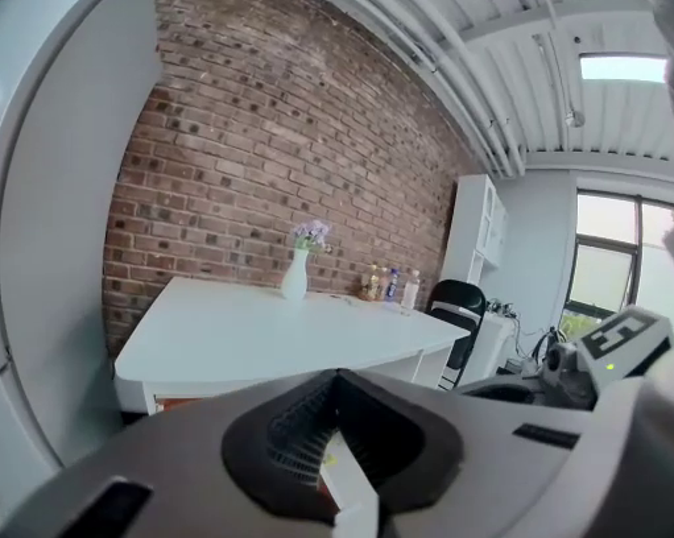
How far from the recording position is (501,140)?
162.0cm

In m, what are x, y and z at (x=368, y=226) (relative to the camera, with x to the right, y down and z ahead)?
(0.187, -0.255, 1.160)

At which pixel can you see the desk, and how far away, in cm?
(260,331), 44.7 cm

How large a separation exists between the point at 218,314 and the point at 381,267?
3.377 feet

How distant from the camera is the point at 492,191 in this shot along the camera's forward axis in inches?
59.98

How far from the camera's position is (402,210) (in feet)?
4.29

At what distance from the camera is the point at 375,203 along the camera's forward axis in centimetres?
115.7

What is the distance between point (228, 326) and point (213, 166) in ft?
2.09

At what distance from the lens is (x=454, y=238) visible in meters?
1.58

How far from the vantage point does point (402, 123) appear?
1.17m

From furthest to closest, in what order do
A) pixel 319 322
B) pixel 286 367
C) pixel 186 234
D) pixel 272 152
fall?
pixel 272 152, pixel 186 234, pixel 319 322, pixel 286 367

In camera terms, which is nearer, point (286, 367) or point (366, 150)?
point (286, 367)

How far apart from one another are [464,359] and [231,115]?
1981 mm

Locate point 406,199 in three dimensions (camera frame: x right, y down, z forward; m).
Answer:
(0.486, -0.486, 1.311)

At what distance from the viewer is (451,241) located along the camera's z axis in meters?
1.59

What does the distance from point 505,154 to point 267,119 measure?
2.64m

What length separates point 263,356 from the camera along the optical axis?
1.137ft

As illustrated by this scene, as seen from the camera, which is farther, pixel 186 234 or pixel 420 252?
pixel 420 252
